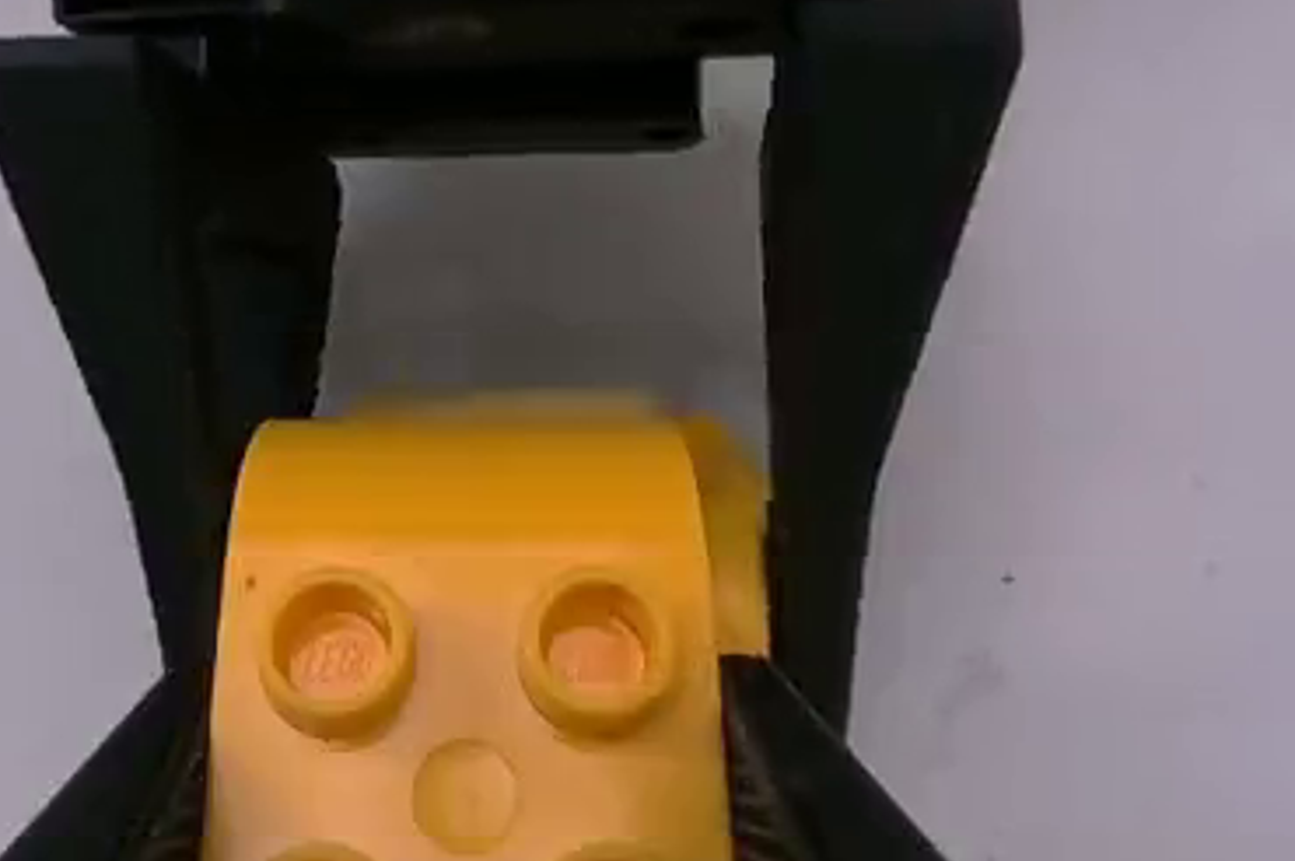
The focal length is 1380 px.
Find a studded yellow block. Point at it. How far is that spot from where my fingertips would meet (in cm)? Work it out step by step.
Where the fingertips would meet: at (483, 740), depth ≈ 9.5 cm
Studded yellow block: at (463, 824), depth ≈ 8.3 cm
Ahead = object depth - fingertip depth = 8.3 - 9.5 = -1.2 cm
Right of the fingertips ≈ -0.1 cm
Down from the fingertips ≈ 0.1 cm
Distance = √(ahead² + right² + down²) = √((-1.2)² + (-0.1)² + 0.1²) = 1.2 cm
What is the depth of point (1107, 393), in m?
0.182
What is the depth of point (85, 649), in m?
0.174
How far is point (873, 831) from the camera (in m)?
0.068
